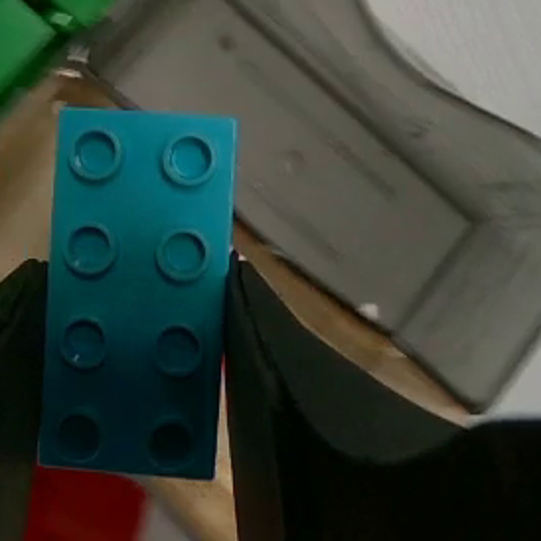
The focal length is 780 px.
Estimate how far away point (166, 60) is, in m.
0.28
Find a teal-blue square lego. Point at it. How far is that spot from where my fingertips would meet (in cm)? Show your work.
Where the fingertips would meet: pixel (137, 279), depth ≈ 14.9 cm
Teal-blue square lego: pixel (145, 180), depth ≈ 13.2 cm
Forward = object depth − fingertip depth = 13.2 − 14.9 = -1.7 cm
Right of the fingertips ≈ 0.2 cm
Down from the fingertips ≈ -1.9 cm
Total distance = √(forward² + right² + down²) = √((-1.7)² + 0.2² + (-1.9)²) = 2.6 cm
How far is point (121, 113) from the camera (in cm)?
13.3
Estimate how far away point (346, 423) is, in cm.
7.4
